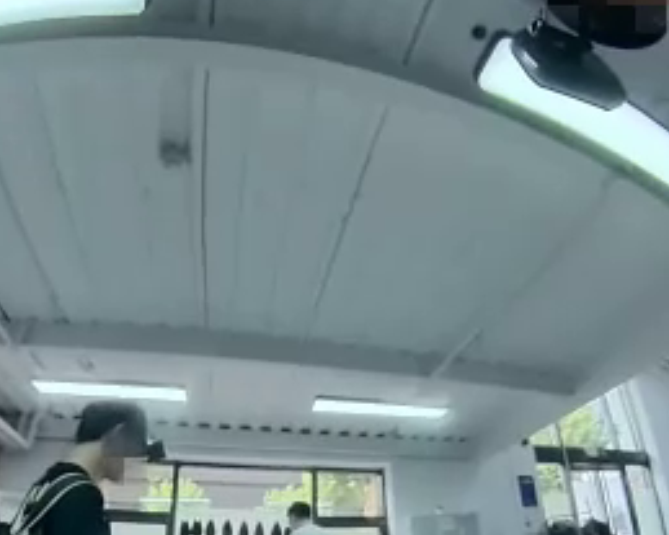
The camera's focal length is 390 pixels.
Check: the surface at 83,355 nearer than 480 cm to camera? Yes.
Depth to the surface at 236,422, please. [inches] Approx. 166.8 in.
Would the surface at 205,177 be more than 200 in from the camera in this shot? No.
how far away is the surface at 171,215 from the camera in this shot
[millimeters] Approx. 2176 mm.
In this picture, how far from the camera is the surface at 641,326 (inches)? Approx. 114.7 in.
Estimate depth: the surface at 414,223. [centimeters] Approx. 228.4 cm.
